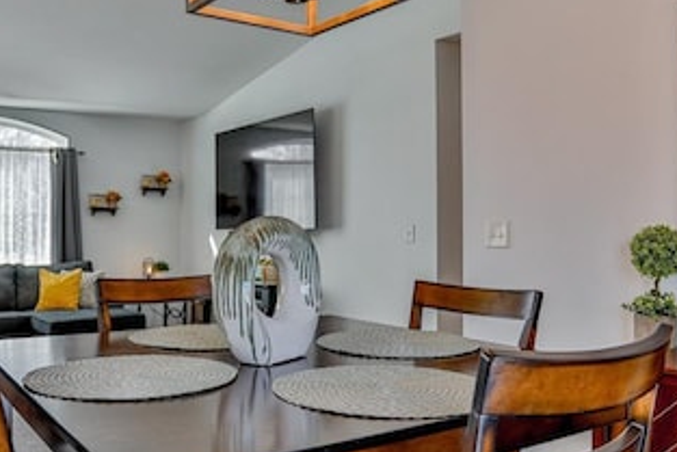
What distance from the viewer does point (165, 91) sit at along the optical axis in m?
6.28

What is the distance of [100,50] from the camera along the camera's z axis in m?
5.23

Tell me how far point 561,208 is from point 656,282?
1.76 feet

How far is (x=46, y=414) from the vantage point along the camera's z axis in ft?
3.91

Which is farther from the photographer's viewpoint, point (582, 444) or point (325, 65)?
point (325, 65)

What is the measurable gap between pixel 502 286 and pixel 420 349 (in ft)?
4.10

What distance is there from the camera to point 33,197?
6607 mm

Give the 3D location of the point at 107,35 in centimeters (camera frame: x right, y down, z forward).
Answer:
(-171, -140, 501)

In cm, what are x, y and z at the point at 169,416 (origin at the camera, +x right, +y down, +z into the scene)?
(-30, 33, 121)

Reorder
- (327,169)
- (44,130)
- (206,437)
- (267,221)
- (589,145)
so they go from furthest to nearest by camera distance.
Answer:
(44,130)
(327,169)
(589,145)
(267,221)
(206,437)

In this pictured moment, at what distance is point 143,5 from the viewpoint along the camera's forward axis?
15.4ft

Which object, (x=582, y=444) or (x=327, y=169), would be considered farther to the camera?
(x=327, y=169)

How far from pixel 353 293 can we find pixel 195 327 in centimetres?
295

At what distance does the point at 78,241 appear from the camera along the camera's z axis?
673 centimetres

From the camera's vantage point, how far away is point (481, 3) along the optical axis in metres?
3.12

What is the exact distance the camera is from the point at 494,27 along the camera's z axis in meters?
3.07

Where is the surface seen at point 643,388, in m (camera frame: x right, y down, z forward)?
(0.44, 0.24, 1.09)

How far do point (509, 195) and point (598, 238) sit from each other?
0.43m

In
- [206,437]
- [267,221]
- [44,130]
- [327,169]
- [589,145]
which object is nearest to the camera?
[206,437]

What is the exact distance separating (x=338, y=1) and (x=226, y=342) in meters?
3.61

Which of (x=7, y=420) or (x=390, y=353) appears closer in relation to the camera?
(x=7, y=420)

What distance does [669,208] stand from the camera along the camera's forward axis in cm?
254

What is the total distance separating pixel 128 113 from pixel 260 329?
5.84m
